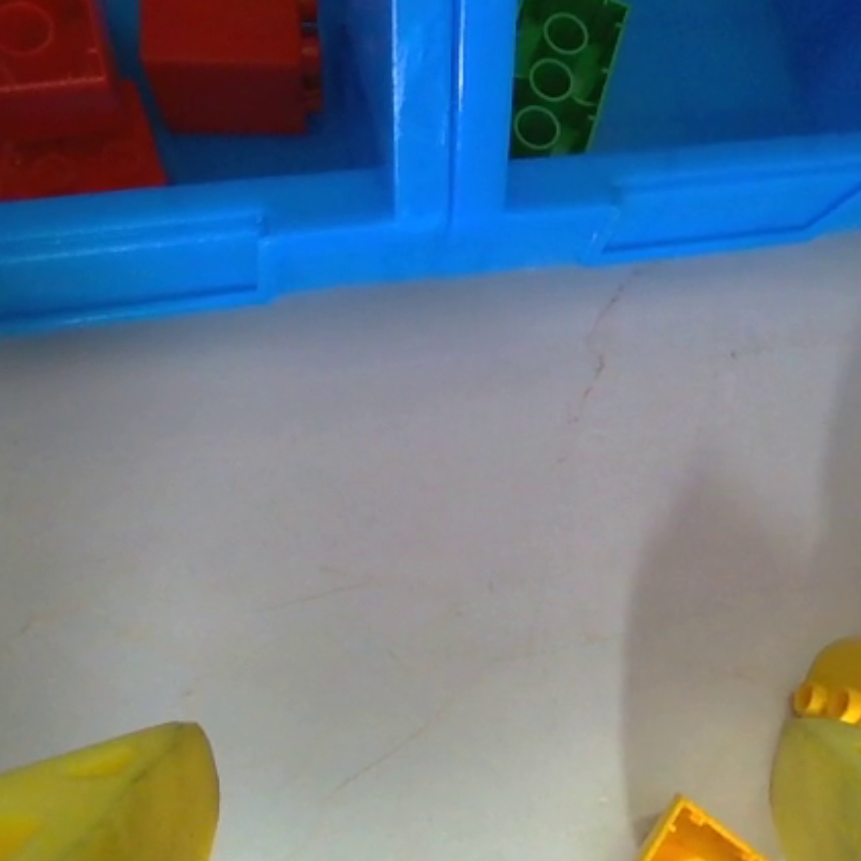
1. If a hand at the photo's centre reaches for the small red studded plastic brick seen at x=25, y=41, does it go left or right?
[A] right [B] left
B
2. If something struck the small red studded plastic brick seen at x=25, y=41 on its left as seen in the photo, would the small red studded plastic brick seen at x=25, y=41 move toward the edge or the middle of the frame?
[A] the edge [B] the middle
B
